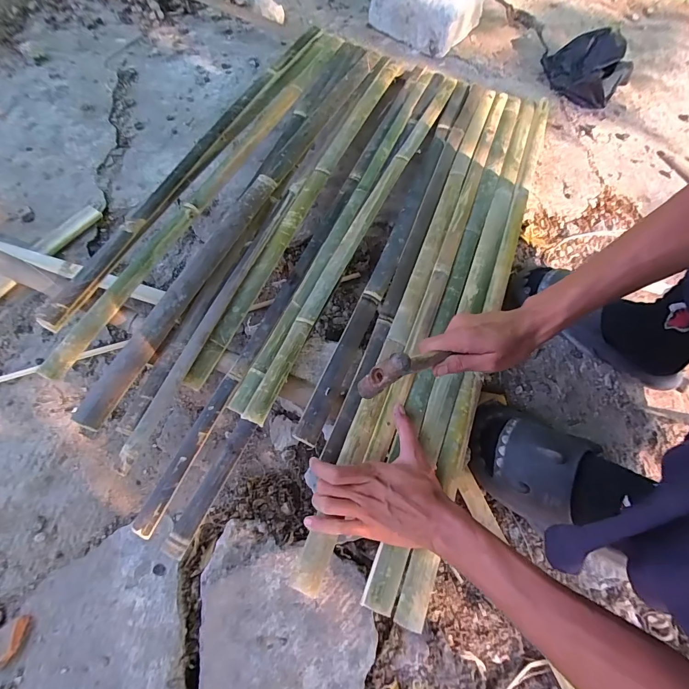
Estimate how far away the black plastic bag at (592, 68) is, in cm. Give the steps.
Endpoints: (548, 83), (627, 44)
Physical size ≈ 20.2 cm
Size in the image = √((627 - 548)² + (83 - 44)²) = 88 px
Focal length ≈ 360 px
Distance = focal length × physical size / size in the image = 360 × 20.2 / 88 = 82.6 cm
